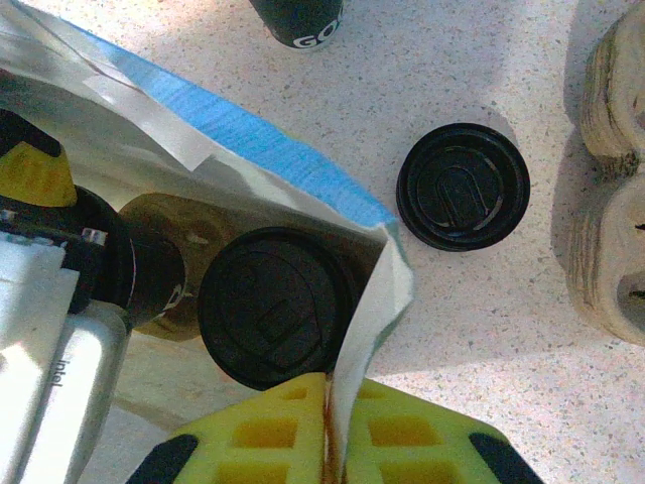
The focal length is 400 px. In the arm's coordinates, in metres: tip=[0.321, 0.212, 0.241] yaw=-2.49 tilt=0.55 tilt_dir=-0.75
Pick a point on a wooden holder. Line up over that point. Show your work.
Wooden holder: at (615, 202)
Where the gripper would land: (351, 332)
Gap right in the image ≈ 0.153 m
Gap up in the image ≈ 0.069 m
Image right, in the arm's axes = (cos(yaw), sin(yaw)) = (cos(-2.49), sin(-2.49)) = (-0.795, -0.606)
Image up, in the arm's axes = (-sin(yaw), cos(yaw)) = (0.606, -0.795)
Move = gap right × image right + gap up × image up = 0.153 × (-0.795, -0.606) + 0.069 × (0.606, -0.795) = (-0.080, -0.148) m
New position = tip + move = (0.321, 0.212) + (-0.080, -0.148) = (0.241, 0.064) m
Length of the move = √((-0.080)² + (-0.148)²) = 0.168 m
Lined up before the move (within 0.02 m)? 0.168 ≥ 0.02, so no
